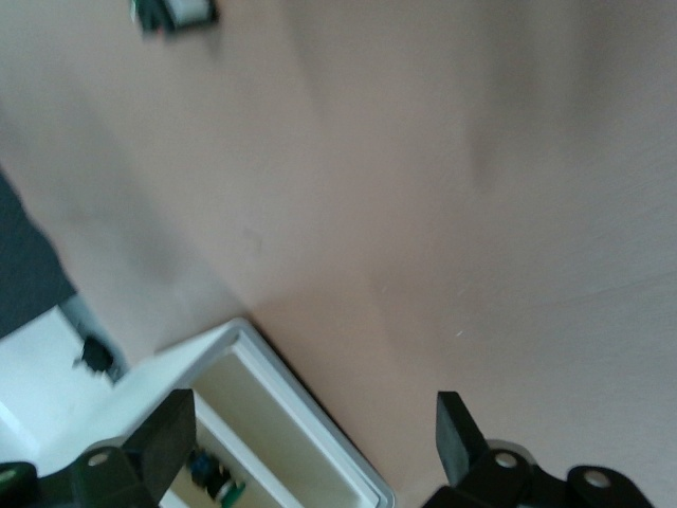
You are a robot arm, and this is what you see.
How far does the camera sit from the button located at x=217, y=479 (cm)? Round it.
approx. 45 centimetres
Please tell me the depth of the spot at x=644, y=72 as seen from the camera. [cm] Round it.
approx. 15 centimetres
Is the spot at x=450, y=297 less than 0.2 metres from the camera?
no
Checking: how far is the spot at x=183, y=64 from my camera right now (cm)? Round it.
approx. 28 centimetres
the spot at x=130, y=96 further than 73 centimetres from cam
no
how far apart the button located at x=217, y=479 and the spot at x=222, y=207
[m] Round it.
approx. 0.31 metres
